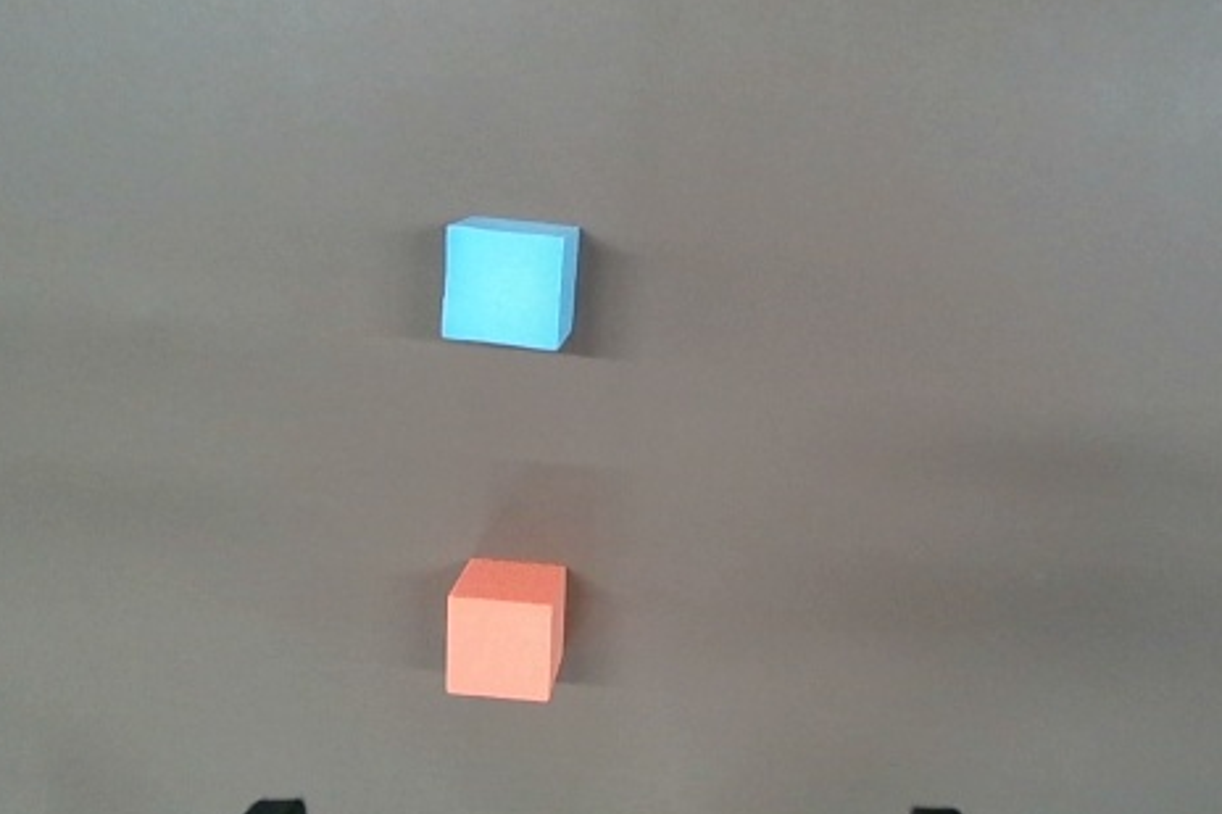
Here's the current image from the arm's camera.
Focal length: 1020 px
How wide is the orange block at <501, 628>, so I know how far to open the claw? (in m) 0.068m
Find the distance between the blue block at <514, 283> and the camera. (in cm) 52.4cm
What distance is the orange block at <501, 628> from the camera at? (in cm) 58.3cm
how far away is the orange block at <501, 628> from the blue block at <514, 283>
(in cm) 19.7cm
